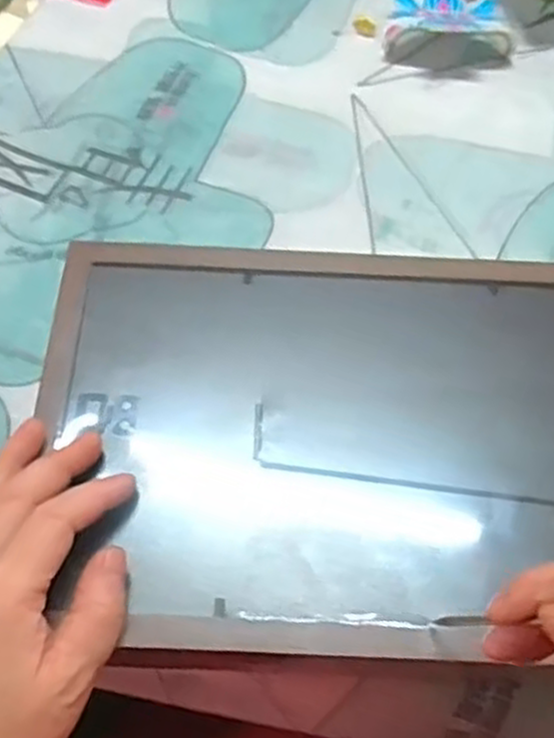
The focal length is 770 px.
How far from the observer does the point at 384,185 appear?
488 mm

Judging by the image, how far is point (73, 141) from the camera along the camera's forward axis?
0.50 metres

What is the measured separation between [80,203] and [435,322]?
22.7cm

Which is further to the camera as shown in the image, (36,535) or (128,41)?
(128,41)

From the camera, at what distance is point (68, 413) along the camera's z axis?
1.141 ft

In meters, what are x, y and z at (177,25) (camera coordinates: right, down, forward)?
(-0.071, -0.244, 0.563)

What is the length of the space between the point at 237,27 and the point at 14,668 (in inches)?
18.31

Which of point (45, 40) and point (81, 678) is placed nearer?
point (81, 678)

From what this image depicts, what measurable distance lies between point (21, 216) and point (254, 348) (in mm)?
182

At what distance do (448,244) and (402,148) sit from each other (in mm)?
81

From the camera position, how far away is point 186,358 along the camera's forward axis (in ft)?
1.22

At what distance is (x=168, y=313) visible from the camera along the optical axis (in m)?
0.38

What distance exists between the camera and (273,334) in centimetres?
38.3

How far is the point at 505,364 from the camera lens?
15.11 inches

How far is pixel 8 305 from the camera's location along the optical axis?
0.42m

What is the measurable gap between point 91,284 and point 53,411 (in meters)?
0.07

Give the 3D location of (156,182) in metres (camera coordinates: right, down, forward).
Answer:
(-0.075, -0.115, 0.483)

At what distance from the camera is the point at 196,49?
1.805 feet

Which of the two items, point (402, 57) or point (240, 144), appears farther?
point (402, 57)

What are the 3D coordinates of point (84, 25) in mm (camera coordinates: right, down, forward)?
(-137, -243, 559)

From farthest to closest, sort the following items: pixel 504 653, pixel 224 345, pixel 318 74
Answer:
1. pixel 318 74
2. pixel 224 345
3. pixel 504 653

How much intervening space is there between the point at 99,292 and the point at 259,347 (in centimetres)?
8.2

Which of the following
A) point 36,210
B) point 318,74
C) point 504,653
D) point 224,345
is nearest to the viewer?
point 504,653
